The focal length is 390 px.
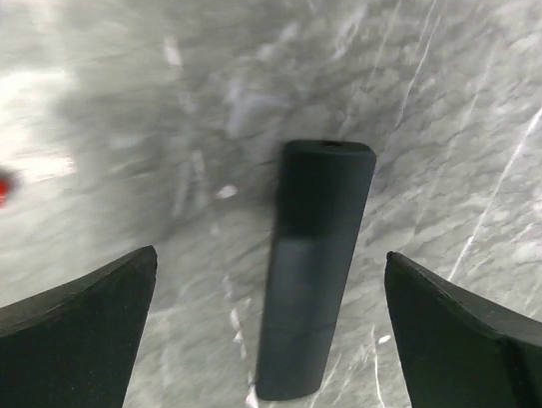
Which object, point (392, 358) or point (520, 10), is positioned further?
point (392, 358)

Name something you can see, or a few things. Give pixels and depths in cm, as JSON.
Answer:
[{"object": "black remote", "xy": [314, 271], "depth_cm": 17.8}]

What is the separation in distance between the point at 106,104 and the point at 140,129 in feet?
0.045

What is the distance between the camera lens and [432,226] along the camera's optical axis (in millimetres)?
200

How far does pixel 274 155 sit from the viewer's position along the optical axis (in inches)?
6.31

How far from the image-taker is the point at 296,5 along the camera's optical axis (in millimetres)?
136

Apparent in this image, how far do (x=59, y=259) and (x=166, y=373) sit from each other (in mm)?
85

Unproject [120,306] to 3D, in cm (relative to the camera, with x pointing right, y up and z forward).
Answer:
(-4.5, -3.1, 11.8)

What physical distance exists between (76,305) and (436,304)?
88 mm

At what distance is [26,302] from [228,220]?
0.087 meters

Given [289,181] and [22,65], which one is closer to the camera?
[22,65]

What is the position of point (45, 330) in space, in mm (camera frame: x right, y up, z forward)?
(-47, -26, 82)

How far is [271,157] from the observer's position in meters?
0.160

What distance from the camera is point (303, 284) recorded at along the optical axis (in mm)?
181

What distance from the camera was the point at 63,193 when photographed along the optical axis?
0.483 ft

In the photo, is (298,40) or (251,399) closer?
(298,40)

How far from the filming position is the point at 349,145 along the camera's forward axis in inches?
6.37

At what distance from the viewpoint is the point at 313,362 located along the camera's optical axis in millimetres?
211
